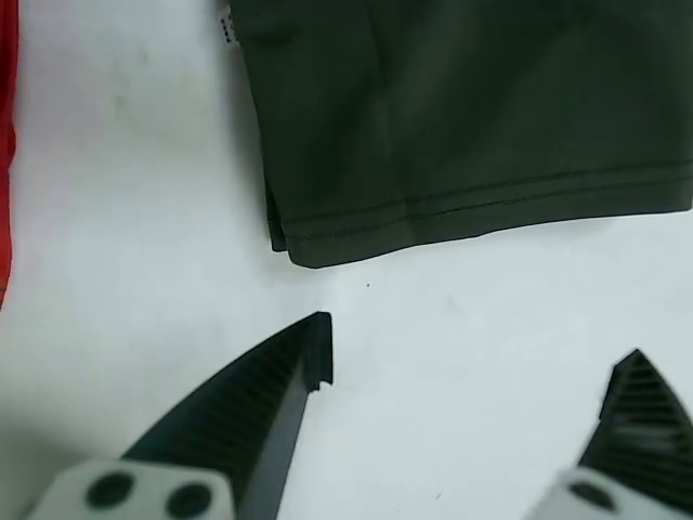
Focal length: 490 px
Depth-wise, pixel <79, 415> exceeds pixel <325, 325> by 0.076 m.
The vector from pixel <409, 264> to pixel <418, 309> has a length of 0.020 m.
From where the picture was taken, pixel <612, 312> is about 0.213 m away.
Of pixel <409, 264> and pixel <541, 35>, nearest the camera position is pixel <541, 35>.
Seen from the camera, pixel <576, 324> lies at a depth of 0.213 m.
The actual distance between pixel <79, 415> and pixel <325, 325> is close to 0.141 m.
